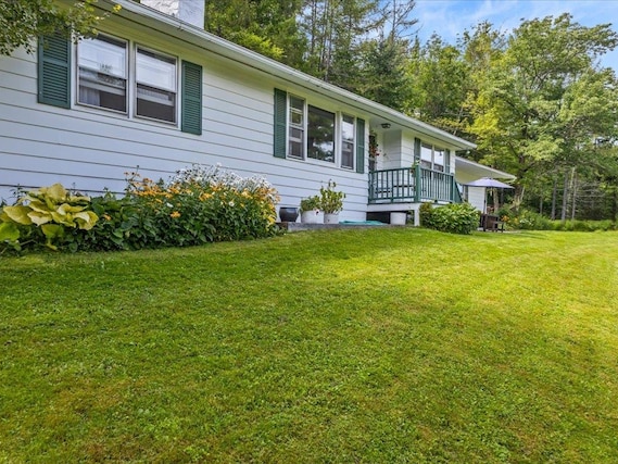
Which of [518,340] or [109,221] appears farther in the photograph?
[109,221]

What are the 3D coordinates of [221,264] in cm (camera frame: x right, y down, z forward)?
(-95, 35, 419)

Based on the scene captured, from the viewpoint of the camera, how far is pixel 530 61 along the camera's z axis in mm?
21987

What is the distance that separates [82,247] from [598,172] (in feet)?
91.9

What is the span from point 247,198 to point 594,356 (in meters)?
4.52

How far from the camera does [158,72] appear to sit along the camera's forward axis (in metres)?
6.16

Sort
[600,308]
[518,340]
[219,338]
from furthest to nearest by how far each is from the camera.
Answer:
[600,308]
[518,340]
[219,338]

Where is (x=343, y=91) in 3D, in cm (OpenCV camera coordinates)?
(78, -313, 863)

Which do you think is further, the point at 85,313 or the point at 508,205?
the point at 508,205

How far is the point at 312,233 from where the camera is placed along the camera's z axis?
22.2ft

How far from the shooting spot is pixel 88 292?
309 cm

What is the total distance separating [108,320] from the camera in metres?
2.70

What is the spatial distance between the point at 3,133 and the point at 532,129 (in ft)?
76.5

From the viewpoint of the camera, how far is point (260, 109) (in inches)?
301

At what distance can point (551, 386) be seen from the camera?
2541 millimetres

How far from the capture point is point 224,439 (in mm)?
1767

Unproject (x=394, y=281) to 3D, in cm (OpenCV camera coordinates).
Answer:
(96, 56, 431)

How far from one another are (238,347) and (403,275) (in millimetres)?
2657

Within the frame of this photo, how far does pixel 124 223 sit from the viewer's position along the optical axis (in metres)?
4.42

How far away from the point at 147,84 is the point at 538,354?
621 centimetres

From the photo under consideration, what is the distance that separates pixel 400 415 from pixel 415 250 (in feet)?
14.6

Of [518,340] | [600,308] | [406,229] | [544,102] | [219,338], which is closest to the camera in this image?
[219,338]

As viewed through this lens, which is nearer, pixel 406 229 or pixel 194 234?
pixel 194 234
